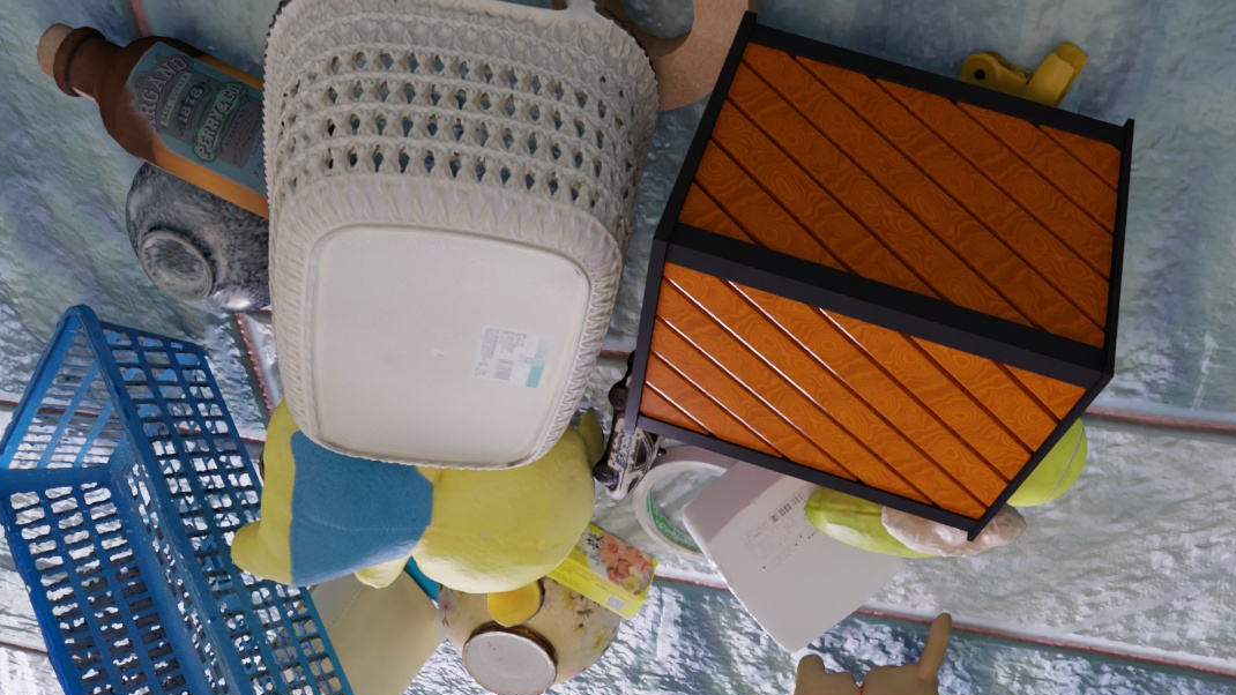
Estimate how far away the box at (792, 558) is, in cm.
66.0
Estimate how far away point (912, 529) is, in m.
0.540
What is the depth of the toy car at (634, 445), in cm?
64.8
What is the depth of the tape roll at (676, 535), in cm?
70.1
